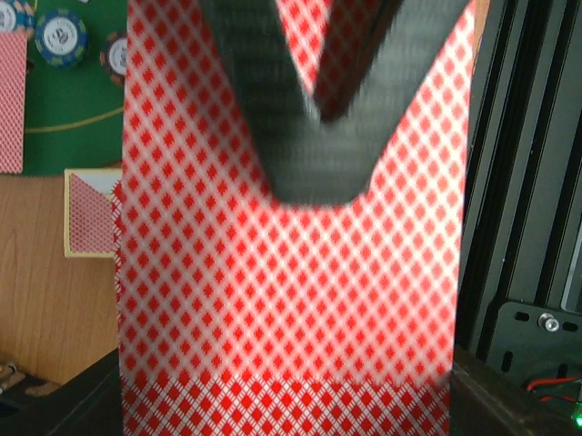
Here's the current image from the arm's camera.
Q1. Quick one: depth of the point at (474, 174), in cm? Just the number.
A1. 27.4

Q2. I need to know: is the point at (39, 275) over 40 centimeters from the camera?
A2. no

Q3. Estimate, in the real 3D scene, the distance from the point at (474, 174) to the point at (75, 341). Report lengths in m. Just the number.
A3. 0.341

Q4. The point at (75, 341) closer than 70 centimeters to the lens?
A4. yes

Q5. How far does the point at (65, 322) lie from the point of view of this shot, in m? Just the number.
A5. 0.281

